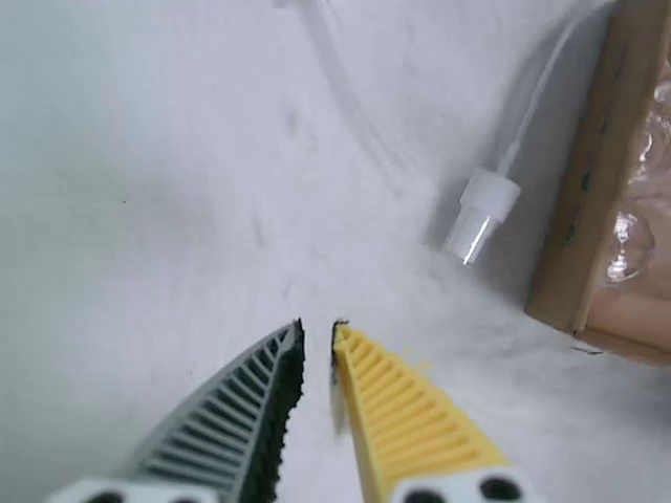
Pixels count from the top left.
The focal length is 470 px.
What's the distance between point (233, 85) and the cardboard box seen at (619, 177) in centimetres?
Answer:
17.0 cm.
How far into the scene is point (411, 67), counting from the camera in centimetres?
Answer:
22.4 cm.
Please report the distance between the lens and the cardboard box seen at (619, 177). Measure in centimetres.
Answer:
16.3 cm.
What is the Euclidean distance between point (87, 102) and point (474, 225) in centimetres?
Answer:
19.5 cm.
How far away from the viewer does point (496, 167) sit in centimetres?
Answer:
22.2 cm.
